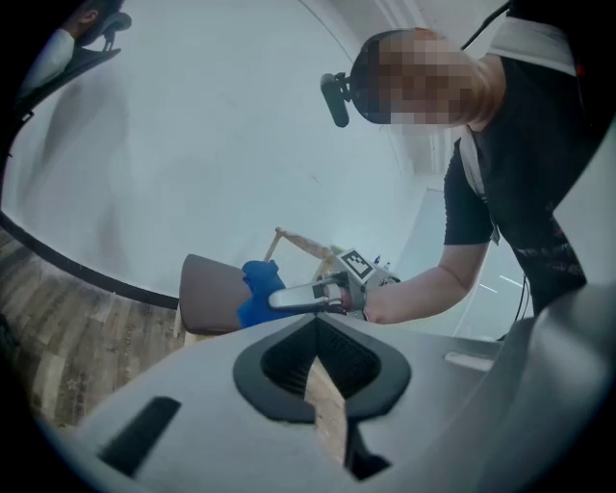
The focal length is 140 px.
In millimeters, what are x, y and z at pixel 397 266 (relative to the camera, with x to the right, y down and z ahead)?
(1218, 274, 1862)

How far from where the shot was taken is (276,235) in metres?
0.683

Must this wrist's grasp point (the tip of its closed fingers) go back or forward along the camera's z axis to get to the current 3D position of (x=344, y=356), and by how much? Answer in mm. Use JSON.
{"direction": "back", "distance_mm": 34}

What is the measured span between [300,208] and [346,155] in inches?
23.46

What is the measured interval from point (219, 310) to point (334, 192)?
1.016 metres

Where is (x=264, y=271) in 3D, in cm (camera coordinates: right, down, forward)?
(-6.8, 3.6, 20.6)

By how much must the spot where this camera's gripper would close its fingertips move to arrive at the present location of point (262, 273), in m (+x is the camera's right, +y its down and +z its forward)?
(-0.077, -0.014, 0.091)

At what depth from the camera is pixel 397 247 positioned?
1854 millimetres

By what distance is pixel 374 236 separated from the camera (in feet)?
5.184

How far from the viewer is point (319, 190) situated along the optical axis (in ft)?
3.150

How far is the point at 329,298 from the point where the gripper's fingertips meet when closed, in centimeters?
9.3

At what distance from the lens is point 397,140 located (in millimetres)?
1396

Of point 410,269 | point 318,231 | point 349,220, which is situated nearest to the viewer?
point 318,231

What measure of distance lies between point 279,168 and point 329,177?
39.1cm

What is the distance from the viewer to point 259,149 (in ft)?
2.128

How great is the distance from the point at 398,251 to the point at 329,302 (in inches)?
81.94

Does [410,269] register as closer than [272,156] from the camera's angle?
No

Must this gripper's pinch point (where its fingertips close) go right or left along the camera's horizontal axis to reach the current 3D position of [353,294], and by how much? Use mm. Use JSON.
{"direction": "right", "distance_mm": 55}

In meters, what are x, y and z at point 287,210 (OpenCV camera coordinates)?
(-0.142, -0.223, 0.864)

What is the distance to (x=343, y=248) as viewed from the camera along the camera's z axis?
1.298 meters

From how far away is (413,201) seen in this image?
6.242 feet

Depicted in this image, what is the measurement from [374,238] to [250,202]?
54.22 inches

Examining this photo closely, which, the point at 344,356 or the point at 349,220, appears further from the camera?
the point at 349,220

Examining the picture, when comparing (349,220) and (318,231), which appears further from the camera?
(349,220)

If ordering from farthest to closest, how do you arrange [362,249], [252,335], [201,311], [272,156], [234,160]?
[362,249] → [272,156] → [234,160] → [201,311] → [252,335]

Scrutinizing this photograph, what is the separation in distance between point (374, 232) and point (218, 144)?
1581mm

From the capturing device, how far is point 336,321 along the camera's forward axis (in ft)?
0.307
